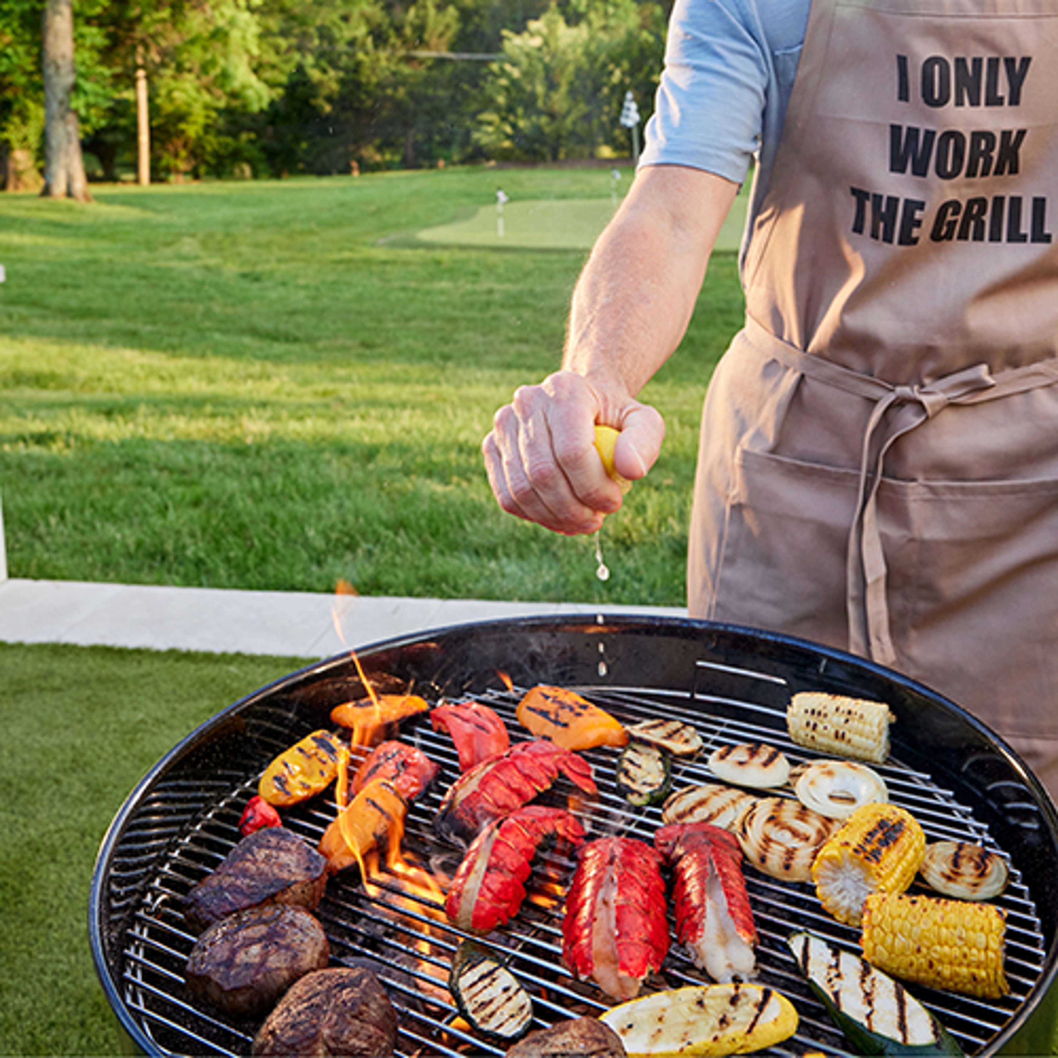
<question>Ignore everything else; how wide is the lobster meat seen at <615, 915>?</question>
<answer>A grasp on the lobster meat seen at <615, 915> requires a jaw opening of about 67 millimeters.</answer>
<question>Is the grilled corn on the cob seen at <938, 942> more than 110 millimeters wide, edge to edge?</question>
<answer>no</answer>
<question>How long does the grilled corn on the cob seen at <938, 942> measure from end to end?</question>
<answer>The longest side of the grilled corn on the cob seen at <938, 942> is approximately 92 millimeters.</answer>
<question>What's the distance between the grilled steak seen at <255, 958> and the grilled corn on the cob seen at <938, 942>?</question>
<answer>The distance separating the grilled steak seen at <255, 958> and the grilled corn on the cob seen at <938, 942> is roughly 433 millimeters.</answer>
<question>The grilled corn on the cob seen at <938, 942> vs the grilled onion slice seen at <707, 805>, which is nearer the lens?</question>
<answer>Of the grilled corn on the cob seen at <938, 942> and the grilled onion slice seen at <707, 805>, the shallower in depth is the grilled corn on the cob.</answer>
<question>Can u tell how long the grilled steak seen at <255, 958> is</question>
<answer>The overall length of the grilled steak seen at <255, 958> works out to 94 millimeters.</answer>
